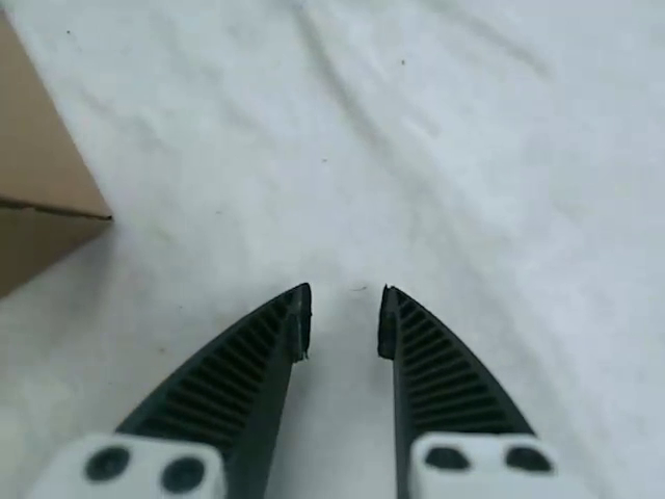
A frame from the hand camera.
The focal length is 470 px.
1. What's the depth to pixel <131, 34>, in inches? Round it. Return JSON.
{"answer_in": 7}
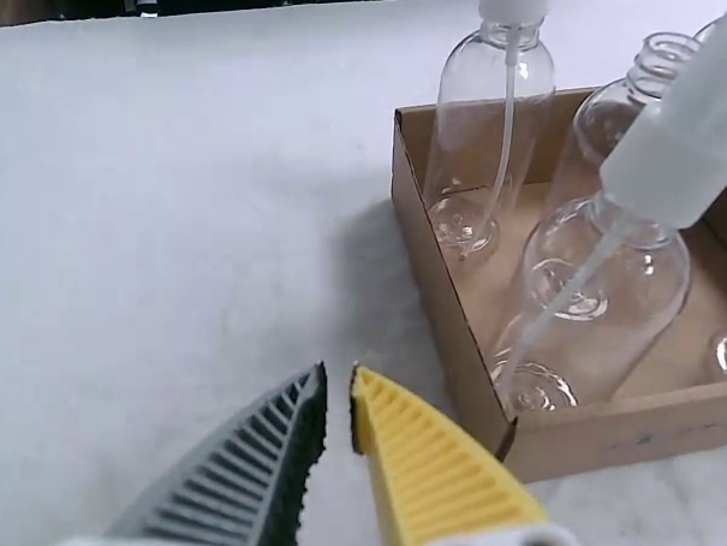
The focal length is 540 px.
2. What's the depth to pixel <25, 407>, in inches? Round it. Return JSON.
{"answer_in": 9}
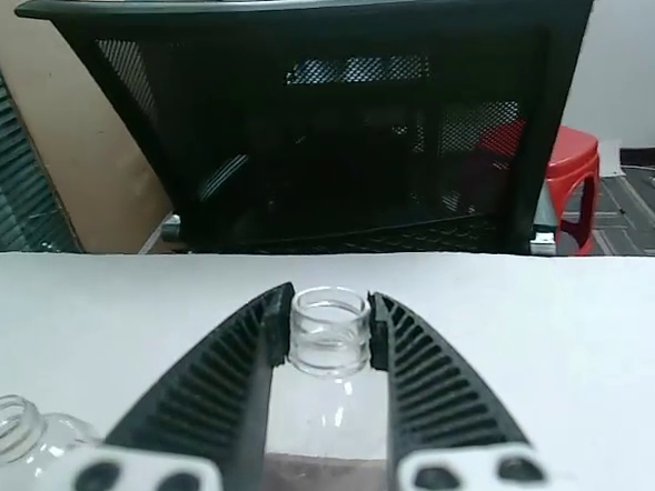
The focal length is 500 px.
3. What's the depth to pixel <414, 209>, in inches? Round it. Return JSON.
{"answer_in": 26}
